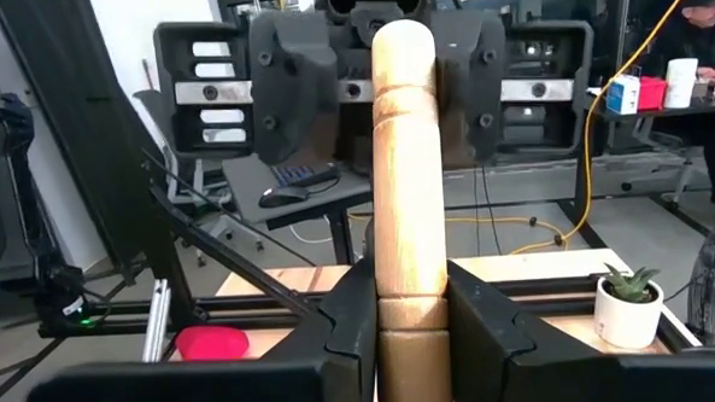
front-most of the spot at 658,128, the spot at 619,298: spot at 619,298
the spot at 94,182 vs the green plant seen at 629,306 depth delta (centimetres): 208
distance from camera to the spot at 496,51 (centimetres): 15
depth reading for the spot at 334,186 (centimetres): 107
